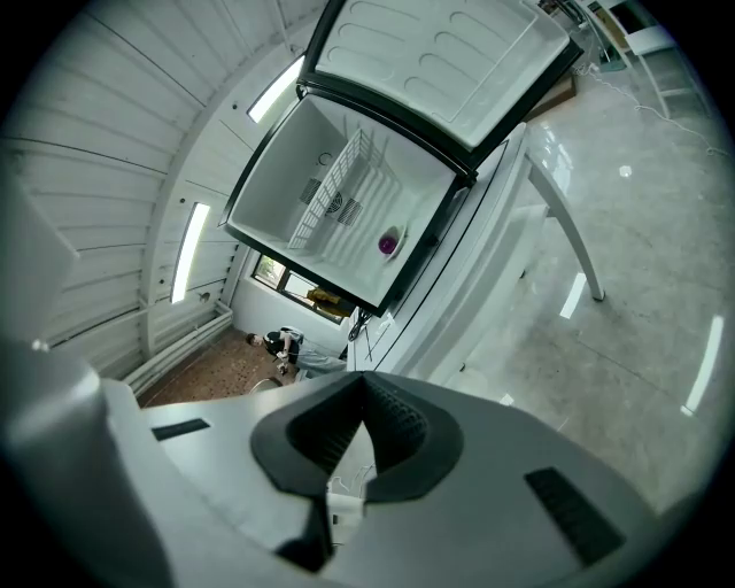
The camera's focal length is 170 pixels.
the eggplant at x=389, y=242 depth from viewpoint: 46.9 centimetres
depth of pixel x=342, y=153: 36.1 centimetres
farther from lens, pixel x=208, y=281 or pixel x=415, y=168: Pixel x=208, y=281
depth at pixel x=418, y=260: 39.9 centimetres
